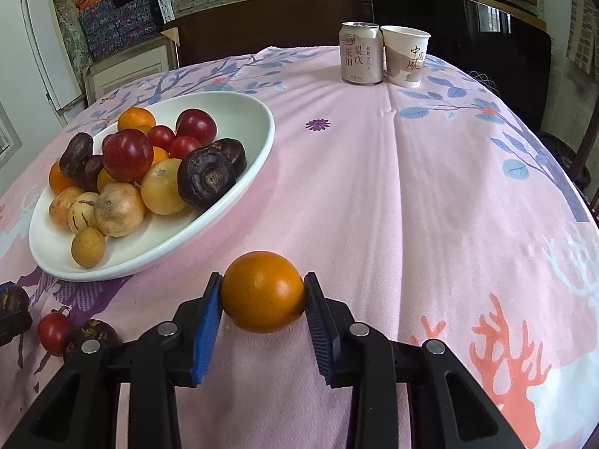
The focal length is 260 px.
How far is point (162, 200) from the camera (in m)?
0.169
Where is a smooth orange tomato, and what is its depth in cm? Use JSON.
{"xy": [263, 291], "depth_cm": 10.0}
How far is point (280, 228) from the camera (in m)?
0.172
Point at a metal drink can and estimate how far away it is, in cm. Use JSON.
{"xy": [362, 54], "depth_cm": 29.0}
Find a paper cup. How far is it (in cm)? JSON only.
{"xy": [406, 56], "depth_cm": 26.7}
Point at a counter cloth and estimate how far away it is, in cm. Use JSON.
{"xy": [391, 201], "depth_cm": 16.8}
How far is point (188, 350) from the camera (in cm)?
6.9
